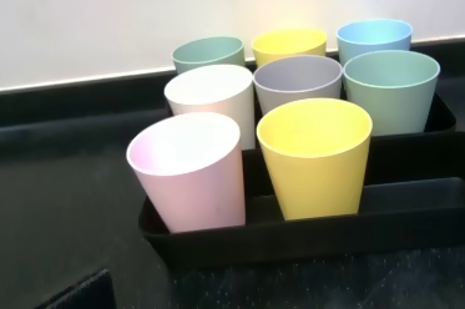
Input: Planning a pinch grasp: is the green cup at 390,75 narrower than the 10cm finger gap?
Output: Yes
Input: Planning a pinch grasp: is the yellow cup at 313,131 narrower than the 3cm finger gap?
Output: No
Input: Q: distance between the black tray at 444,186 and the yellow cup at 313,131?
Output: 12.3cm
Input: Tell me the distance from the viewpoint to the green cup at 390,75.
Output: 36.9cm
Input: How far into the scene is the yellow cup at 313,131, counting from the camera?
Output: 29.8cm
